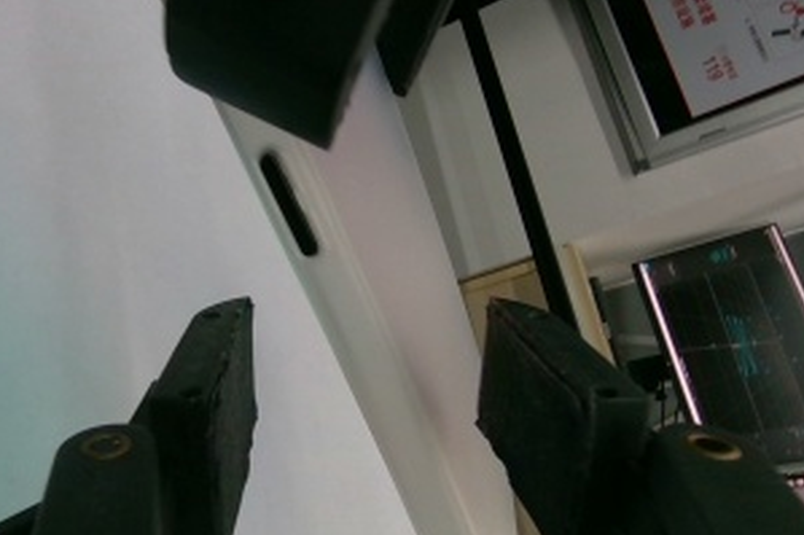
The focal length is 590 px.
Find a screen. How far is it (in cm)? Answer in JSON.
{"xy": [743, 337], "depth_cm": 150.6}
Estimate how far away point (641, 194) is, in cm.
129.8
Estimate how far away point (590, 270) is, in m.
1.667
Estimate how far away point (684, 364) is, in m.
1.569
